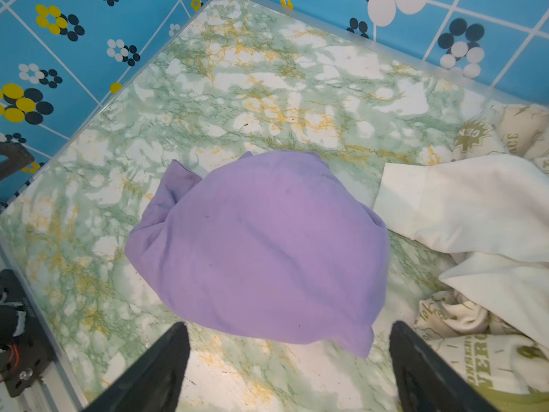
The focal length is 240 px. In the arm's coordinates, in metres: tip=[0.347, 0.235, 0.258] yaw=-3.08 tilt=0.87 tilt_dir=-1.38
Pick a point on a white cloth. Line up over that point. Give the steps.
White cloth: pixel (486, 207)
Spot straight below the gripper: (307, 314)
Gap right in the picture ~ 0.208 m
Gap up in the picture ~ 0.103 m
Picture right, in the arm's axes = (cos(yaw), sin(yaw)) = (cos(-3.08), sin(-3.08)) = (-0.998, -0.062)
Picture up, in the arm's axes = (-sin(yaw), cos(yaw)) = (0.062, -0.998)
Move = gap right * picture right + gap up * picture up = 0.208 * (-0.998, -0.062) + 0.103 * (0.062, -0.998) = (-0.201, -0.116) m
Target = tip + move = (0.347, 0.235) + (-0.201, -0.116) = (0.146, 0.119) m
Distance to move = sqrt((-0.201)**2 + (-0.116)**2) = 0.232 m
Lined up before moving (within 0.02 m)? 0.232 >= 0.02, so no
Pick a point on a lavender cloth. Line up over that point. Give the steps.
Lavender cloth: pixel (256, 247)
Spot straight below the gripper: (307, 314)
Gap right in the picture ~ -0.060 m
Gap up in the picture ~ 0.068 m
Picture right, in the arm's axes = (cos(yaw), sin(yaw)) = (cos(-3.08), sin(-3.08)) = (-0.998, -0.062)
Picture up, in the arm's axes = (-sin(yaw), cos(yaw)) = (0.062, -0.998)
Move = gap right * picture right + gap up * picture up = -0.060 * (-0.998, -0.062) + 0.068 * (0.062, -0.998) = (0.064, -0.064) m
Target = tip + move = (0.347, 0.235) + (0.064, -0.064) = (0.411, 0.171) m
Distance to move = sqrt(0.064**2 + (-0.064)**2) = 0.091 m
Lined up before moving (within 0.02 m)? 0.091 >= 0.02, so no
